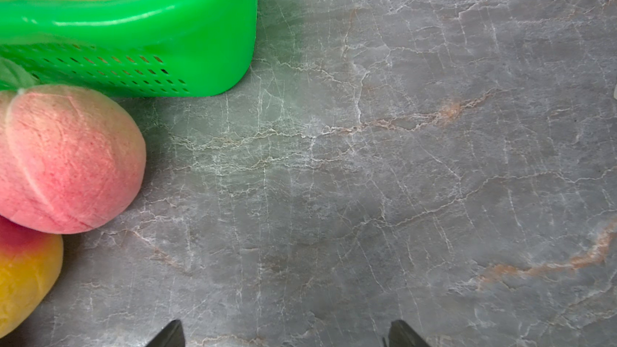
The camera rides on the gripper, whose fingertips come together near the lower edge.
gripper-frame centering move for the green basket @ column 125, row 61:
left 8 centimeters; up 9 centimeters
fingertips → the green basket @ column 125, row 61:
15 centimeters
